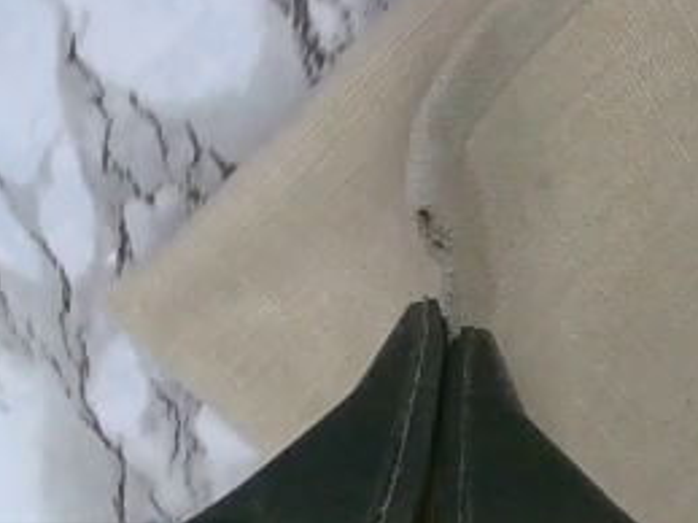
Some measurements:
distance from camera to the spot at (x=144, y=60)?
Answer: Roughly 22.2 cm
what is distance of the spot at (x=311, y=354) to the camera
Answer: Roughly 22.4 cm
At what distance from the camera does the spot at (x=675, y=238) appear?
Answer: Roughly 19.8 cm
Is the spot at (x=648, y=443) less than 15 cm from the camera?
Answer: Nope
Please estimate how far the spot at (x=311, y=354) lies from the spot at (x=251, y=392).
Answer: Roughly 1.6 cm
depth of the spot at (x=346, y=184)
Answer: Roughly 21.4 cm
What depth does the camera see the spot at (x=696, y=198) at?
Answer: Roughly 19.6 cm
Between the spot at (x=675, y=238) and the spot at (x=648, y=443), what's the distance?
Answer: Roughly 4.2 cm
